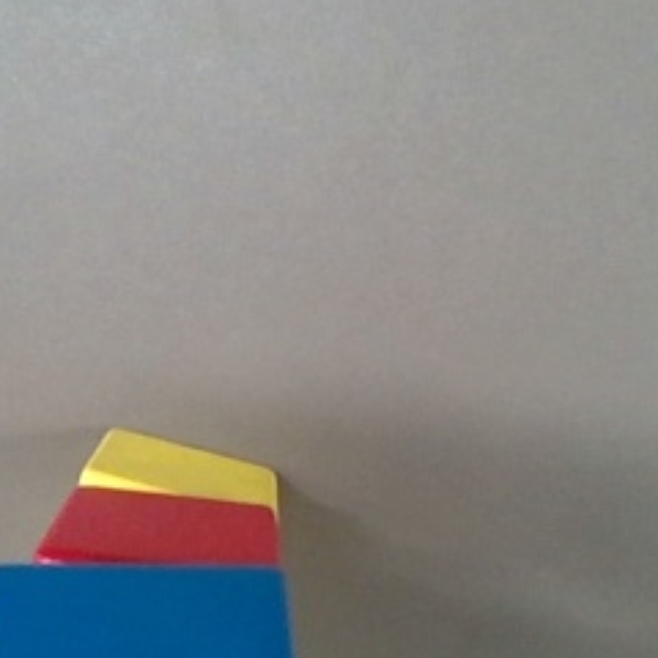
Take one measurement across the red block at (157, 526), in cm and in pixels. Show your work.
Physical span ~ 5.1 cm
Endpoints: (50, 526), (275, 526)
Span in pixels = 275 - 50 = 225 px
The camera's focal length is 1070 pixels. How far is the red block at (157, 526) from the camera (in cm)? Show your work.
Distance from the camera = focal length * physical span / span in pixels = 1070 * 5.1 / 225 = 24.3 cm
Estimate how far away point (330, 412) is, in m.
0.297
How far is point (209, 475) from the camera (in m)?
0.279
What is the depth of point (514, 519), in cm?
29.8
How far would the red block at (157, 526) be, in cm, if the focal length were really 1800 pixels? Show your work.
Distance from the camera = focal length * physical span / span in pixels = 1800 * 5.1 / 225 = 40.8 cm
